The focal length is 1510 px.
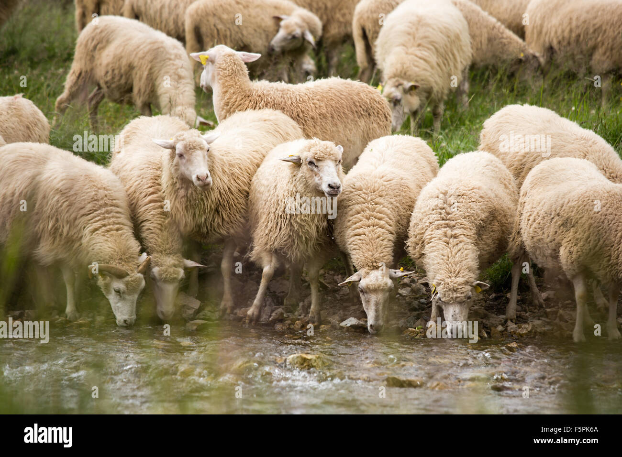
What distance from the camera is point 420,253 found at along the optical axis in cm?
1162

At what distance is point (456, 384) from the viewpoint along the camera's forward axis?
365 inches

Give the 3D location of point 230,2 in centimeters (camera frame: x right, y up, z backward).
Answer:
(-109, 305, -2034)

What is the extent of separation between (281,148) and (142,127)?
2.06 meters

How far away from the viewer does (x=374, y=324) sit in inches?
440

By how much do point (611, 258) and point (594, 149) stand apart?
2965 millimetres

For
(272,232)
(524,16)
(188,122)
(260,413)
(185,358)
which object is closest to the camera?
(260,413)

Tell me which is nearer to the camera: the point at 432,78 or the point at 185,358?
the point at 185,358

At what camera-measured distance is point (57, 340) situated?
11031mm

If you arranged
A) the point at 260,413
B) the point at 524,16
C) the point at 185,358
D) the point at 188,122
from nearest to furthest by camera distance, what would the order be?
1. the point at 260,413
2. the point at 185,358
3. the point at 188,122
4. the point at 524,16

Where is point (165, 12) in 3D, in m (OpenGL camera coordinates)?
(-2.16, 3.22, -22.45)

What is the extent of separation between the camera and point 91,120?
18016 mm

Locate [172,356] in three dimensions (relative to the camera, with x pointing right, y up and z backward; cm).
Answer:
(-93, -87, -1020)

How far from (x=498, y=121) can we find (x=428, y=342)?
407 centimetres

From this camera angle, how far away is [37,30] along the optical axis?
82.1ft

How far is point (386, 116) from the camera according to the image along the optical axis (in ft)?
52.1

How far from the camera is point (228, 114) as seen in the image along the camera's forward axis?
15211mm

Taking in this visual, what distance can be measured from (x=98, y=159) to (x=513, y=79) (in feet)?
23.6

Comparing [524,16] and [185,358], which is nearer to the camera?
[185,358]

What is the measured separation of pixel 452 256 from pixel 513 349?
87cm

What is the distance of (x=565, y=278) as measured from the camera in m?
11.8

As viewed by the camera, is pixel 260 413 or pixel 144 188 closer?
pixel 260 413

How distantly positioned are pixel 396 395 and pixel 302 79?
12843 mm
